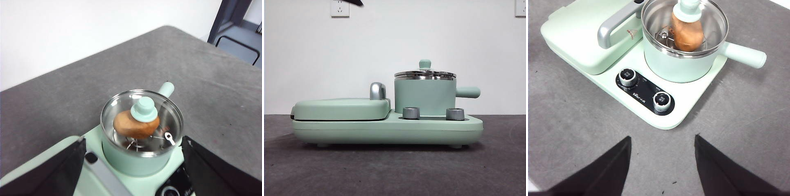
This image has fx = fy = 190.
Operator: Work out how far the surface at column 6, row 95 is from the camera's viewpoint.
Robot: Approx. 56.1 cm
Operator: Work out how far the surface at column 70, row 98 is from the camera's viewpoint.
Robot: Approx. 57.1 cm
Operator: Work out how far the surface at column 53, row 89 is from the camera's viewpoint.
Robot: Approx. 59.2 cm
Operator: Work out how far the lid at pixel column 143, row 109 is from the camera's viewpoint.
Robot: Approx. 32.8 cm
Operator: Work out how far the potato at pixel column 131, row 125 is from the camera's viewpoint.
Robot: Approx. 35.0 cm
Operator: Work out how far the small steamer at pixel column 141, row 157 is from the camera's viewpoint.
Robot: Approx. 30.2 cm
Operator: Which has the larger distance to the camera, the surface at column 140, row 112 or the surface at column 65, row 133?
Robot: The surface at column 65, row 133
